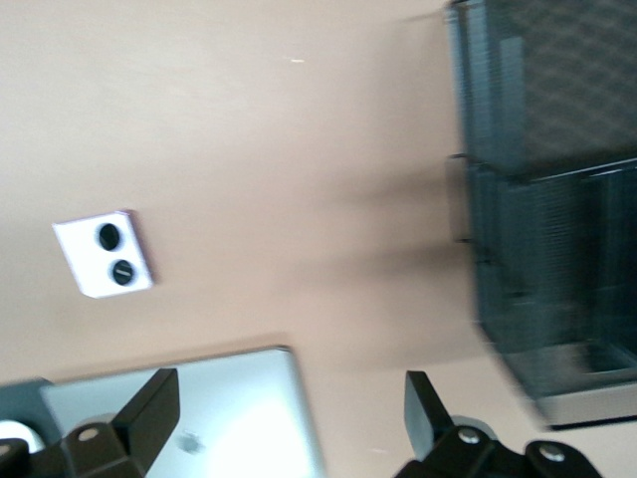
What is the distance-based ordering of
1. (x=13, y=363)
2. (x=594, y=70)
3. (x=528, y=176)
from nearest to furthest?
(x=528, y=176), (x=594, y=70), (x=13, y=363)

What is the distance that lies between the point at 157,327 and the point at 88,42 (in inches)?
11.83

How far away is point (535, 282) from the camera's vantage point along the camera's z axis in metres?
0.273

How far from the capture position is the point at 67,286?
432mm

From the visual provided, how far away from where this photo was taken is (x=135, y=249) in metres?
0.407

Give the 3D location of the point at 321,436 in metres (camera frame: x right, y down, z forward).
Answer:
(0.001, 0.250, 0.488)

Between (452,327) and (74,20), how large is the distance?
0.490 m

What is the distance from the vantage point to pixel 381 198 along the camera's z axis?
0.396 metres

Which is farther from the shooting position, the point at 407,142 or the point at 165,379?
the point at 407,142

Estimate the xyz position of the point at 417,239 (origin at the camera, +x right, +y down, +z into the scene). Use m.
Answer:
(0.102, -0.001, 0.408)

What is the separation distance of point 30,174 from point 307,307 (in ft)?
1.055

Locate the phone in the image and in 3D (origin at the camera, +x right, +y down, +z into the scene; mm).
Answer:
(103, 254), at (-236, 15, 413)

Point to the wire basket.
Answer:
[537,199]

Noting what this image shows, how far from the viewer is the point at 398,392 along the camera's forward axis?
0.466 metres

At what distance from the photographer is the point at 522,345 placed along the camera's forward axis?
30.8 centimetres

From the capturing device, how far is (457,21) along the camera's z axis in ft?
1.116

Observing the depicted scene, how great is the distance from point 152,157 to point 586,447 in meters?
0.624

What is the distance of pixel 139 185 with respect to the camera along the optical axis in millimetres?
396

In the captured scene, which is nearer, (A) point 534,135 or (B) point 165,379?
(B) point 165,379
